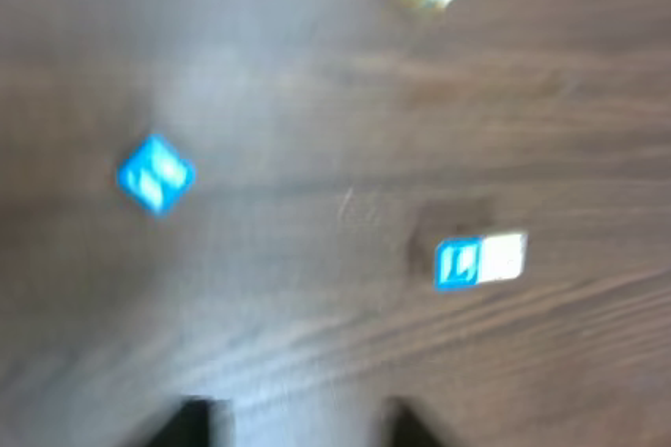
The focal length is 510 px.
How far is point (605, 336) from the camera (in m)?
0.40
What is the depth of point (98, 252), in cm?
29.0
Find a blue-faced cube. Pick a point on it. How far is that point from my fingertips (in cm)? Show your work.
Where the fingertips would meet: at (277, 423), depth: about 9.5 cm
Blue-faced cube: at (156, 172), depth: about 25.7 cm
Ahead = object depth - fingertip depth = 25.7 - 9.5 = 16.2 cm
Right of the fingertips: about -6.2 cm
Down from the fingertips: about -6.9 cm
Straight-line distance = sqrt(ahead^2 + right^2 + down^2) = sqrt(16.2^2 + (-6.2)^2 + (-6.9)^2) = 18.7 cm
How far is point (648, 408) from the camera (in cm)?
43.3
